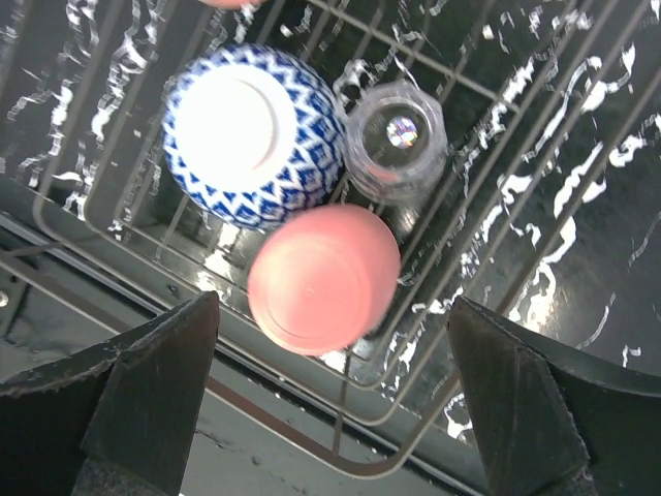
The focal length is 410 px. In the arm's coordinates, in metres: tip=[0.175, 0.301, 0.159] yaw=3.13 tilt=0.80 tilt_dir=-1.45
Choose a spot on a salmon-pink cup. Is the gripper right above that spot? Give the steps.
Salmon-pink cup: at (322, 279)
Where the gripper would land: (334, 298)
Gap right in the picture ~ -0.004 m
Gap up in the picture ~ 0.008 m
Picture right, in the arm's axes = (cos(yaw), sin(yaw)) = (cos(3.13), sin(3.13)) = (-1.000, 0.012)
Picture up, in the arm's axes = (-sin(yaw), cos(yaw)) = (-0.012, -1.000)
Move = gap right * picture right + gap up * picture up = -0.004 * (-1.000, 0.012) + 0.008 * (-0.012, -1.000) = (0.004, -0.008) m
Target = tip + move = (0.175, 0.301) + (0.004, -0.008) = (0.179, 0.293) m
Distance to move = sqrt(0.004**2 + (-0.008)**2) = 0.009 m
Lined up (within 0.02 m)? 0.009 < 0.02, so yes
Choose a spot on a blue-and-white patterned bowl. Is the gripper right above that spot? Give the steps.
Blue-and-white patterned bowl: at (253, 142)
Where the gripper would land: (334, 298)
Gap right in the picture ~ -0.049 m
Gap up in the picture ~ 0.072 m
Picture right, in the arm's axes = (cos(yaw), sin(yaw)) = (cos(3.13), sin(3.13)) = (-1.000, 0.012)
Picture up, in the arm's axes = (-sin(yaw), cos(yaw)) = (-0.012, -1.000)
Move = gap right * picture right + gap up * picture up = -0.049 * (-1.000, 0.012) + 0.072 * (-0.012, -1.000) = (0.048, -0.073) m
Target = tip + move = (0.175, 0.301) + (0.048, -0.073) = (0.223, 0.228) m
Distance to move = sqrt(0.048**2 + (-0.073)**2) = 0.087 m
Lined up (within 0.02 m)? 0.087 >= 0.02, so no
